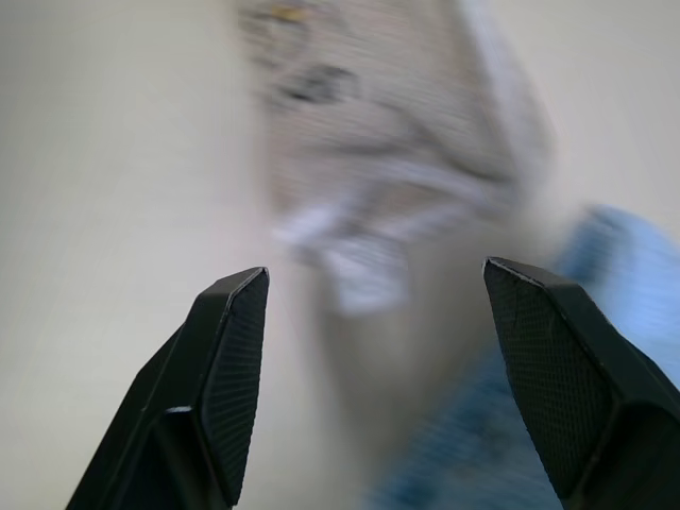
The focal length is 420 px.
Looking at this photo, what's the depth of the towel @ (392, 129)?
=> It's 165 mm away.
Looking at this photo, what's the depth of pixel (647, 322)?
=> It's 134 mm away.
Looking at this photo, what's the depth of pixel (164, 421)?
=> It's 57 mm away.
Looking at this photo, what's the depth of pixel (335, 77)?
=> It's 164 mm away.
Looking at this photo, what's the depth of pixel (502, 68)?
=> It's 187 mm away.
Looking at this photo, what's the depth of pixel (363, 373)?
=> It's 144 mm away.
